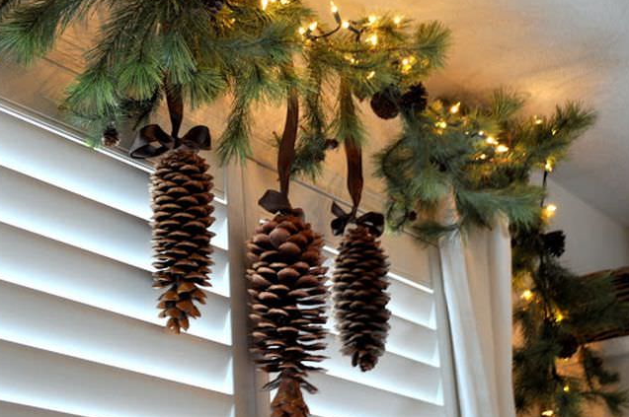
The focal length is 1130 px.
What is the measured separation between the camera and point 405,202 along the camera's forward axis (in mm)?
2346

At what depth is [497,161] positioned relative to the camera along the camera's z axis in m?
2.48

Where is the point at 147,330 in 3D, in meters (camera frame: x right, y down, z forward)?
(-0.27, 0.20, 1.81)

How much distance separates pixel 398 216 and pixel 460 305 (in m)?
0.26

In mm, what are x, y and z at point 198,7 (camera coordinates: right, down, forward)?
(-158, -275, 1540)

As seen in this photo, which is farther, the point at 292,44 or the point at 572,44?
the point at 572,44

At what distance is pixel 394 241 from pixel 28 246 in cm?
105

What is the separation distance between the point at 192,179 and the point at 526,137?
1.11 metres

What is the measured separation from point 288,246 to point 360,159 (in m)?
0.34

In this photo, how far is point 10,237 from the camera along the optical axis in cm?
166

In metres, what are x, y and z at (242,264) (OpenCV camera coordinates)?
(-0.13, 0.10, 2.07)

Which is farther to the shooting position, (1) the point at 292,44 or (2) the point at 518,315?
(2) the point at 518,315

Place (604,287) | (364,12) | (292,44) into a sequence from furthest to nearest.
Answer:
(604,287) > (364,12) > (292,44)

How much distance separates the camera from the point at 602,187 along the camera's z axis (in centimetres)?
341

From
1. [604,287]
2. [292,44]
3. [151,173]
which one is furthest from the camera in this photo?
[604,287]

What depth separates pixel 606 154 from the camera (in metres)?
3.19

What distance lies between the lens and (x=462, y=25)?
2541 mm

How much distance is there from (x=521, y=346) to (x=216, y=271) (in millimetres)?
1100

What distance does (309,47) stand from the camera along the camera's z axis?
1.83 meters

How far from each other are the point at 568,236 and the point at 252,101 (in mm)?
1833

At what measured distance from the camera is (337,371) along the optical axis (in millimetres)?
2194

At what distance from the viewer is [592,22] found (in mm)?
2550

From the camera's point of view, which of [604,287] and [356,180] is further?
[604,287]
